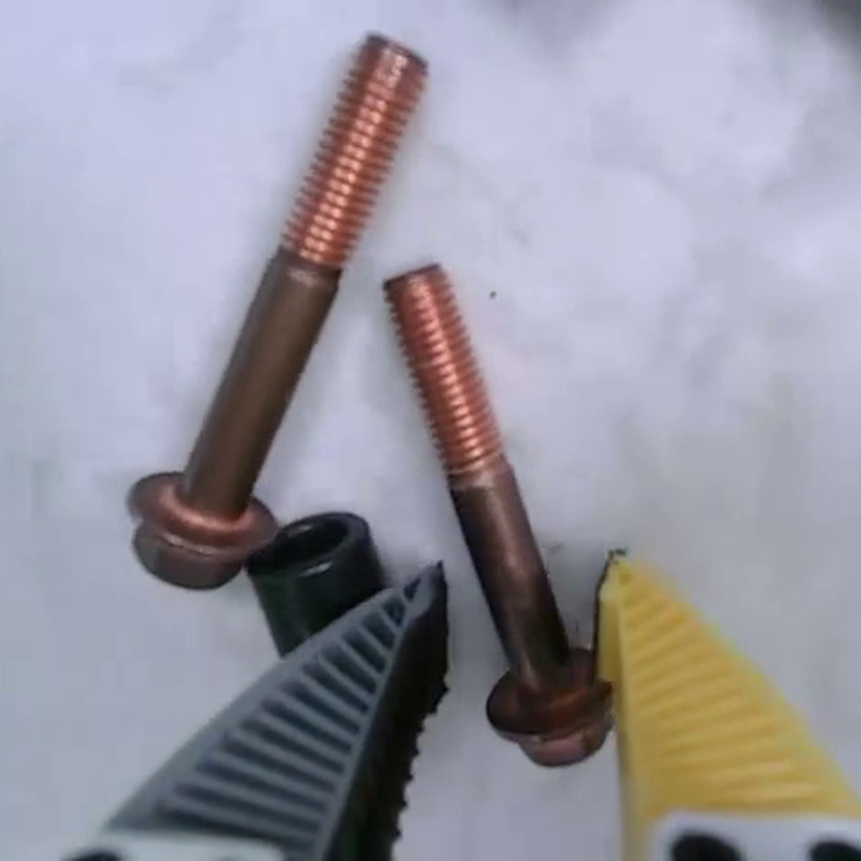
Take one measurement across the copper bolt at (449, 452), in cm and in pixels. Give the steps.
Actual size ≈ 7.8 cm
Opposite edges: (384, 285), (571, 760)
Size in pixels = √((571 − 384)² + (760 − 285)²) = 510 px
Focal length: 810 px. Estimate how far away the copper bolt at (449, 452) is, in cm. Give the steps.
Distance from the camera = focal length × actual size ÷ size in pixels = 810 × 7.8 ÷ 510 = 12.4 cm
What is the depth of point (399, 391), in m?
0.13
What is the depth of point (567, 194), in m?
0.11
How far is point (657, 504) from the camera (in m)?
0.13
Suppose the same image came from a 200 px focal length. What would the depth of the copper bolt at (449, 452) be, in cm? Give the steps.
Distance from the camera = focal length × actual size ÷ size in pixels = 200 × 7.8 ÷ 510 = 3.1 cm
